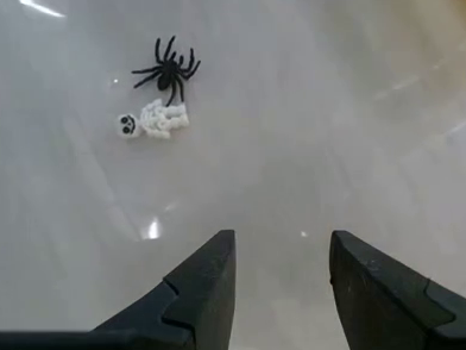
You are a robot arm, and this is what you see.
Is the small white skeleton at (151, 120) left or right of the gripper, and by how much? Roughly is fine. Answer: The side offset from the fingertips to the small white skeleton at (151, 120) works out to 61 mm to the left.
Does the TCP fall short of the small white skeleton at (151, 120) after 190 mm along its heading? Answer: no
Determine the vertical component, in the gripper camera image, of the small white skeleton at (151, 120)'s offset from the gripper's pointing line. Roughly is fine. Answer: In the tool frame, the up-or-down offset from the tool line to the small white skeleton at (151, 120) is 21 mm up.
